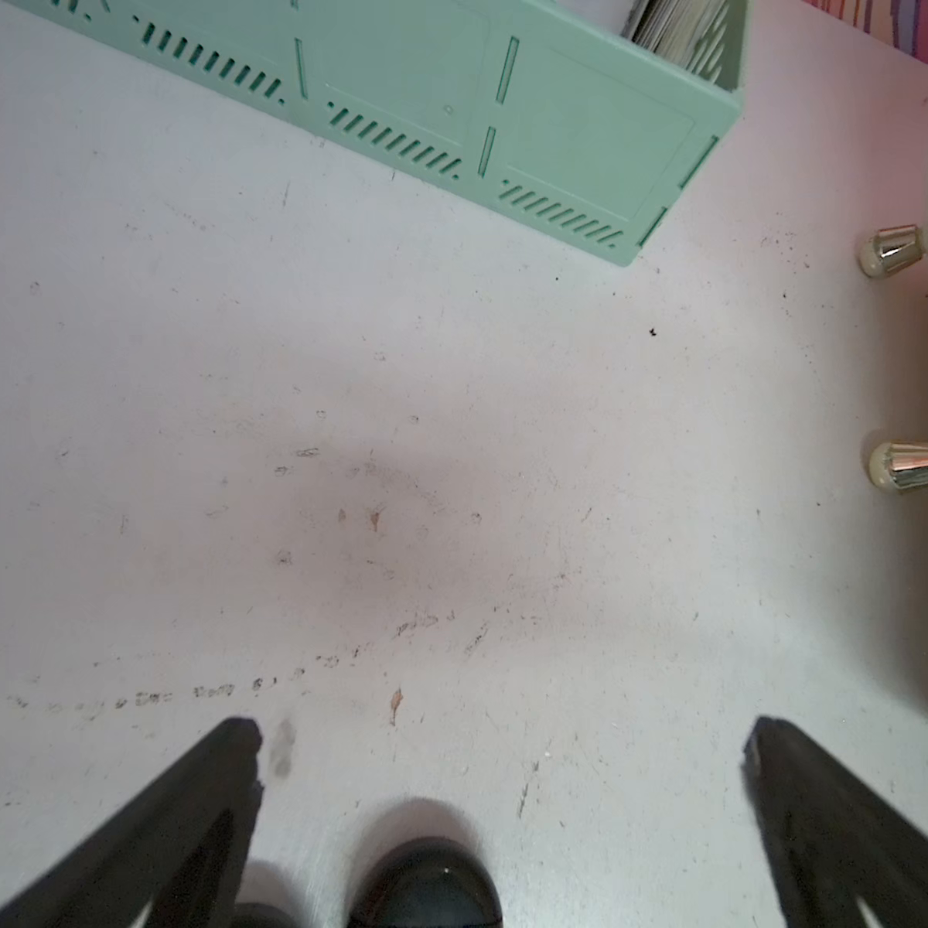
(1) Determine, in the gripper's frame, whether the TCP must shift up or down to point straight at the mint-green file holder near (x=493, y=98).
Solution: up
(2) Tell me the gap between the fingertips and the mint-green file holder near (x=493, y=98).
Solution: 8.2 inches
